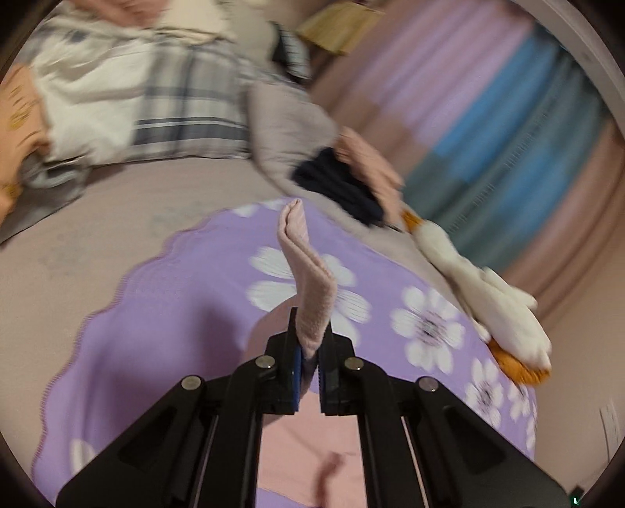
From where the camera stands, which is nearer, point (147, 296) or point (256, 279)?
point (147, 296)

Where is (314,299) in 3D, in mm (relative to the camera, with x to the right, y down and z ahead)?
(0, 15, 79)

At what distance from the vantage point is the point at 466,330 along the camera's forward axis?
55.3cm

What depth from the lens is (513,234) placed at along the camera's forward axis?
1032 millimetres

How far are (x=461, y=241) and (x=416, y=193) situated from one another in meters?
0.39

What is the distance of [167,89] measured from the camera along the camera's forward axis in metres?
0.31

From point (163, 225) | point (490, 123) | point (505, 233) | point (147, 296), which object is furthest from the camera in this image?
point (505, 233)

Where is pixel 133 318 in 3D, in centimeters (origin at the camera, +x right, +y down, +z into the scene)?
(-20.3, 7.1, 20.9)

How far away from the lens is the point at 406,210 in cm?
97.2

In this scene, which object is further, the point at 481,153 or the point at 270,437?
the point at 481,153

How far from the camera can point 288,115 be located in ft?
2.11

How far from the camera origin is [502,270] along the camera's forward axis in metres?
1.14

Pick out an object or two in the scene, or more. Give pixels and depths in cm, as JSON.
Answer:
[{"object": "purple flowered blanket", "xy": [164, 297], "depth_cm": 25.3}]

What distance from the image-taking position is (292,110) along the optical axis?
25.75 inches

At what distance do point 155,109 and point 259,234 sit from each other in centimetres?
32.9

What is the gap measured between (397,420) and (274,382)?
1.55 inches

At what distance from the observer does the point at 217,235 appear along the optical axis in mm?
385

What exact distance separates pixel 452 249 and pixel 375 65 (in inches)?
42.80
